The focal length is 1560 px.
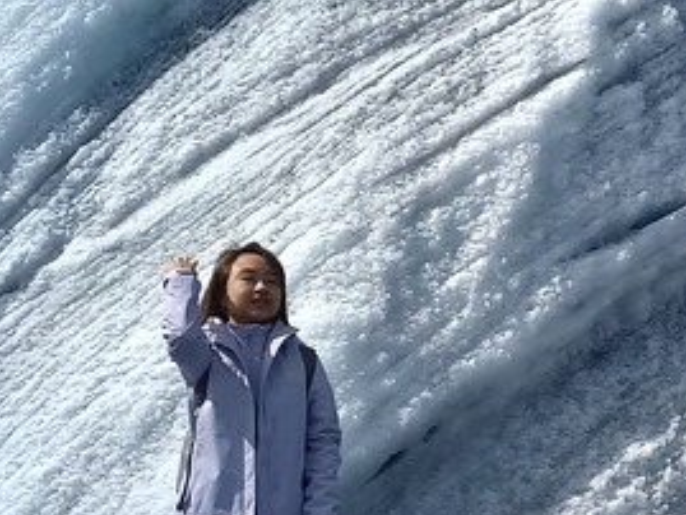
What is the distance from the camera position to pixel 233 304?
18.1 feet

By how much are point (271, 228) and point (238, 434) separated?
1878mm

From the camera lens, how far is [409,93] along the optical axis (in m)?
7.13

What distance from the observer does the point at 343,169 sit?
7.03 m

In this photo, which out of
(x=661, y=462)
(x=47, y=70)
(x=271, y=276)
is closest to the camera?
(x=271, y=276)

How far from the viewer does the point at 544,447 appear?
6723 millimetres

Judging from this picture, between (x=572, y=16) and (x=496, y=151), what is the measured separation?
74 cm

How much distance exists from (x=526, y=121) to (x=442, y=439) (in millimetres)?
1444

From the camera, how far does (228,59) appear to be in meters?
7.66

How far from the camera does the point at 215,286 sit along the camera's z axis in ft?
18.4

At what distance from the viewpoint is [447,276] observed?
6746 millimetres

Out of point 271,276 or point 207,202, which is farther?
point 207,202

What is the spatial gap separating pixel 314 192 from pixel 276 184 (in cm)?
22

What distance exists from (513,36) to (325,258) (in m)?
1.35

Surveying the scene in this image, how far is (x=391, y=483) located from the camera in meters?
6.80

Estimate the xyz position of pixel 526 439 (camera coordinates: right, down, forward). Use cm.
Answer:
(80, 80, 676)

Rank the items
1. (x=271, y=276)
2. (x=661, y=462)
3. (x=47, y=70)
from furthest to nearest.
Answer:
(x=47, y=70) → (x=661, y=462) → (x=271, y=276)

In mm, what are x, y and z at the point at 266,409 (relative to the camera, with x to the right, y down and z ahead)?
(-253, 514, 5370)

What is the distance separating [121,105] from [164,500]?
2.17 m

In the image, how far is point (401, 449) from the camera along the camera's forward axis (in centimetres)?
672

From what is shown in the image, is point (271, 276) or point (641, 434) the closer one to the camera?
point (271, 276)

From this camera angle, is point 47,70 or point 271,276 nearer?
point 271,276

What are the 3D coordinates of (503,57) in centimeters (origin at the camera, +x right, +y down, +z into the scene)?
(73, -91, 706)
